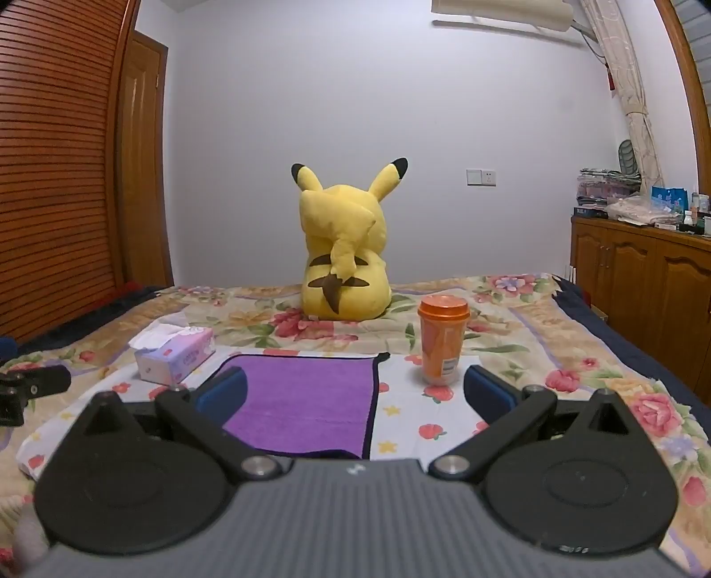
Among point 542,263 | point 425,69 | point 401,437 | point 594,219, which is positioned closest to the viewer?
point 401,437

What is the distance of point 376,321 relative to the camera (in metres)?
0.831

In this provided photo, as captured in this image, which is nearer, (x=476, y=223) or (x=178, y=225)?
(x=476, y=223)

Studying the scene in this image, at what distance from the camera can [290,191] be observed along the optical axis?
5.942 feet

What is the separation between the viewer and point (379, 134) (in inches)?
66.20

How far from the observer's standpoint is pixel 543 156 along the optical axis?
1588 millimetres

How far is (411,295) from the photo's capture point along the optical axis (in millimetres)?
1027

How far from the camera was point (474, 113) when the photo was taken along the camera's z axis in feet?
5.205

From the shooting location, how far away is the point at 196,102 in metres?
1.692

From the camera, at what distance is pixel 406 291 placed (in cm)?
106.7

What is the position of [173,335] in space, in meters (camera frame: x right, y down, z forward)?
(-0.357, 0.083, 0.560)

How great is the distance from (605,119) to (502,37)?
0.836m

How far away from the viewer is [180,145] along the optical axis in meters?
1.780

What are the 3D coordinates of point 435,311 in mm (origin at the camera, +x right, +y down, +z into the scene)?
(114, 29, 482)

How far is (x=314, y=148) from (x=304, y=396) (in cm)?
159.3

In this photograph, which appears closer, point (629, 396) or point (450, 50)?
point (629, 396)

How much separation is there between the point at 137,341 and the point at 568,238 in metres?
2.113

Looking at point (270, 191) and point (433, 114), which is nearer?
point (433, 114)

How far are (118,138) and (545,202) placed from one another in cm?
212.1

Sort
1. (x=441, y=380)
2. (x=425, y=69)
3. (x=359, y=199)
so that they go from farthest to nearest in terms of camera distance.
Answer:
(x=425, y=69) → (x=359, y=199) → (x=441, y=380)

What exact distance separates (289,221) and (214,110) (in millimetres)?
910

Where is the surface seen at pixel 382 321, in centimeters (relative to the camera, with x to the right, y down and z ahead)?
(6.0, 7.3, 82.9)

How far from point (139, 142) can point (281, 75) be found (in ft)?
3.178
